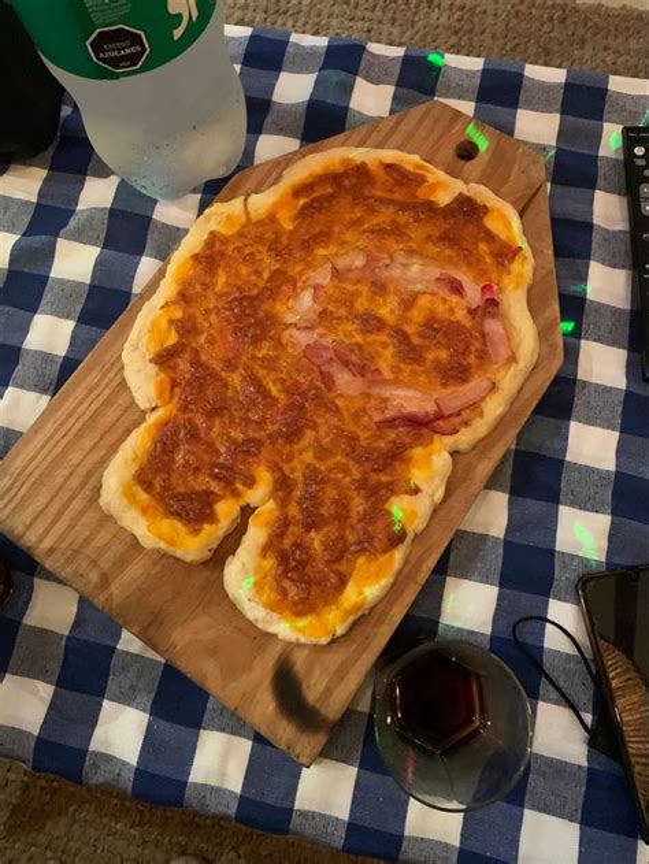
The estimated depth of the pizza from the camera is 35.0 inches.
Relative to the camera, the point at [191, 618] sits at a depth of 33.7 inches.
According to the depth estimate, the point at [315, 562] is 33.5 inches from the camera.
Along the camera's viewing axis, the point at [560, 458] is 35.5 inches out.
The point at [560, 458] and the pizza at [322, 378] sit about 6.7 inches from each other.
